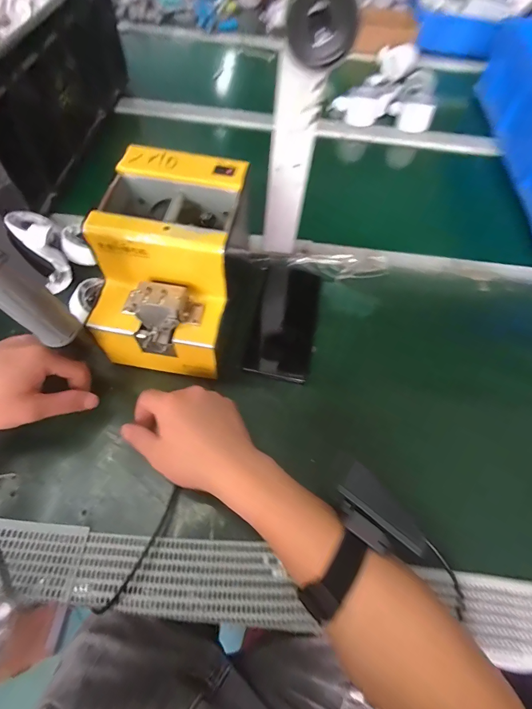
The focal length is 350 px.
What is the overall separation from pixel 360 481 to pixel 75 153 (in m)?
0.637

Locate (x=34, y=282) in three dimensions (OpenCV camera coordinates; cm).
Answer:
(-16.3, -5.0, 24.5)

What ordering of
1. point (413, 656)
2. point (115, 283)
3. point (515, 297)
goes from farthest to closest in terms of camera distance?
point (515, 297) → point (115, 283) → point (413, 656)

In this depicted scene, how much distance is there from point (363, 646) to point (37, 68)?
0.695 metres

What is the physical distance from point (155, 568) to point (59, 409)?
0.165 meters

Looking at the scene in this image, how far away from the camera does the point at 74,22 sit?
0.514 metres

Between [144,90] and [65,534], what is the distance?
1128 millimetres

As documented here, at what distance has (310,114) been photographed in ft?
1.067

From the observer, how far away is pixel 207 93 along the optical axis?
104.3cm

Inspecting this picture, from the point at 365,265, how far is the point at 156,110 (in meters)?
0.659

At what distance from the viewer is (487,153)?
65.4 centimetres

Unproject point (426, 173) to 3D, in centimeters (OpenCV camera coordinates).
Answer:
(32.7, -36.9, 70.8)

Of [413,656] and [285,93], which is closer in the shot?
[413,656]

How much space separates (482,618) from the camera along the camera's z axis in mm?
294

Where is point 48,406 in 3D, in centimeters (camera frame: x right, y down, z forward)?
(-19.5, 4.7, 31.2)

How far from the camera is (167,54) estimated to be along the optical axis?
915mm

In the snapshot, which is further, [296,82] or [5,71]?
[5,71]

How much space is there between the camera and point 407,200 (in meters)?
0.711

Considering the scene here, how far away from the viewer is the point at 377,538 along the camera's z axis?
9.74 inches

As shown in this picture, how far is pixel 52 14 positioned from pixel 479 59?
2.648ft

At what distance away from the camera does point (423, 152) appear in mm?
711

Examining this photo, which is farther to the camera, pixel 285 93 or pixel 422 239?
pixel 422 239

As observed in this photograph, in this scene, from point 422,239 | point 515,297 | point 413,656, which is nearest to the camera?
point 413,656
